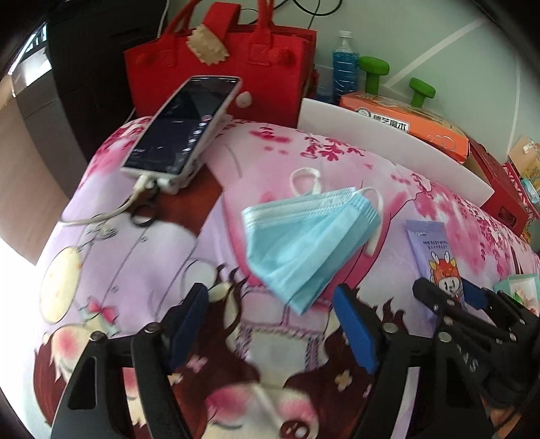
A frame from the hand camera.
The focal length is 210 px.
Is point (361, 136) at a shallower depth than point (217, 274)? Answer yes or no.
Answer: No
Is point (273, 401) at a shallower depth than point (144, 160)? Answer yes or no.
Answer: Yes
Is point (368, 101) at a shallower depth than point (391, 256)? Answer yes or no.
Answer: No
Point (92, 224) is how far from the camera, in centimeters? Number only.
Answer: 12.5
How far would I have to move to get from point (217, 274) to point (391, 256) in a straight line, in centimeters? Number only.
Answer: 14.3
